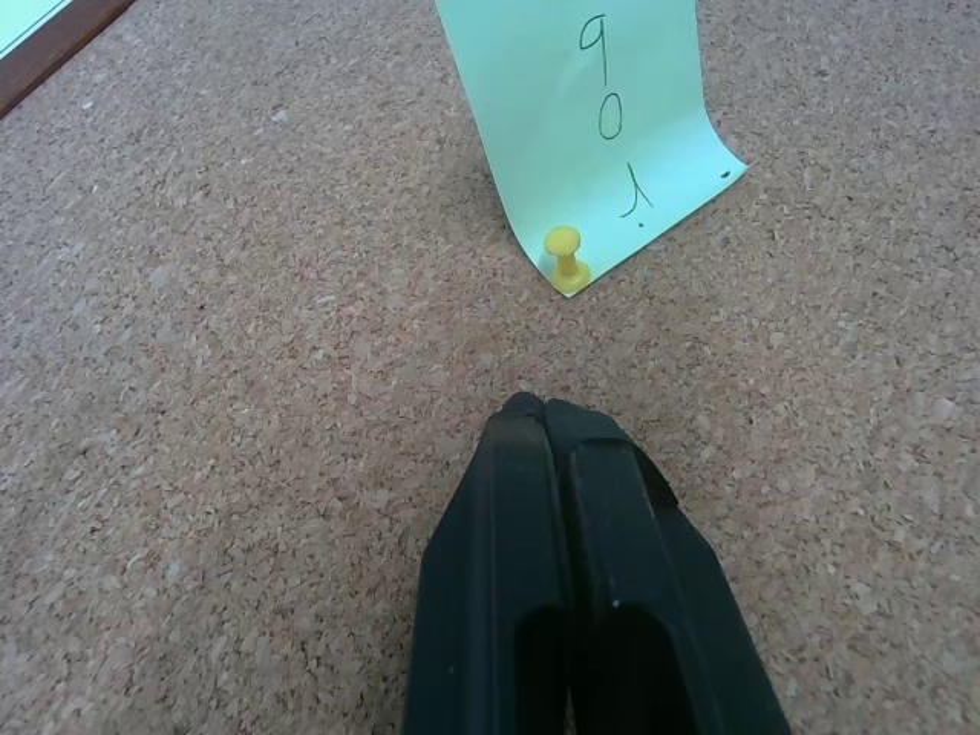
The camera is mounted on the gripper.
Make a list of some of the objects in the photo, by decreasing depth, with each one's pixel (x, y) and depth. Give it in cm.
green sticky note: [591, 117], 12.3 cm
yellow push pin: [570, 274], 12.1 cm

